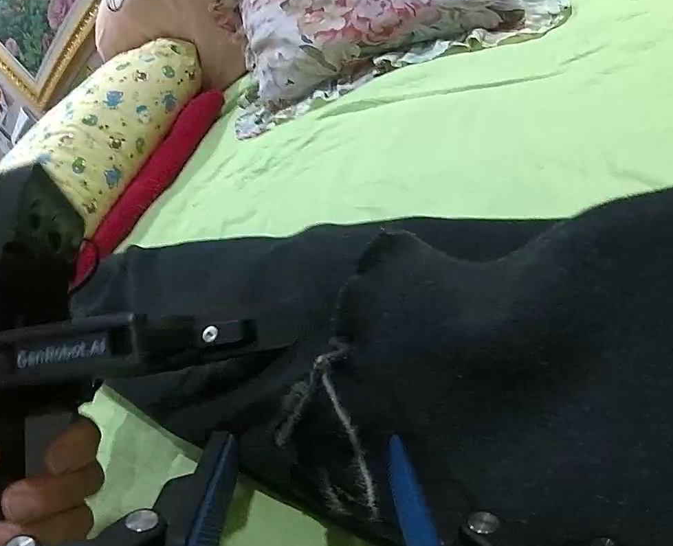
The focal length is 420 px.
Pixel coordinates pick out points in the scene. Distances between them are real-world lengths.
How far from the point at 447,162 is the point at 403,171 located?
3.5 cm

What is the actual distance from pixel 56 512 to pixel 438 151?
0.31m

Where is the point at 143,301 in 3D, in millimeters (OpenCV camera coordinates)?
(-155, 20, 315)

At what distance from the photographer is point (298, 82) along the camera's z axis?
1.669 ft

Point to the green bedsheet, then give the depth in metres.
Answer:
(520, 107), 0.272 metres

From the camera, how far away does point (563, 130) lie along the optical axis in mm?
225

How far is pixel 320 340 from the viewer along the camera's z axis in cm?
15.5

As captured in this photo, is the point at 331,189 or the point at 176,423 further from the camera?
the point at 331,189

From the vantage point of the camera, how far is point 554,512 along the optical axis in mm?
86

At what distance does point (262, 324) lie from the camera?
6.22 inches

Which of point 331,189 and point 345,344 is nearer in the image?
point 345,344

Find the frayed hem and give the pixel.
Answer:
[335, 409]

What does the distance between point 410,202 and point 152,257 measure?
229 millimetres

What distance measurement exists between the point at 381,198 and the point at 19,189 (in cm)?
22.0

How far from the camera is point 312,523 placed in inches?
5.83

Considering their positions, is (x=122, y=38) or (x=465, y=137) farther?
(x=122, y=38)

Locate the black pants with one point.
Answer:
(555,360)

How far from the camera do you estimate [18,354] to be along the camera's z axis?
102 millimetres

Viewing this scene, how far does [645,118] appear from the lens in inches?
7.28

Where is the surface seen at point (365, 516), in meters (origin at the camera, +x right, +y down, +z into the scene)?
(0.011, 0.082, 0.126)
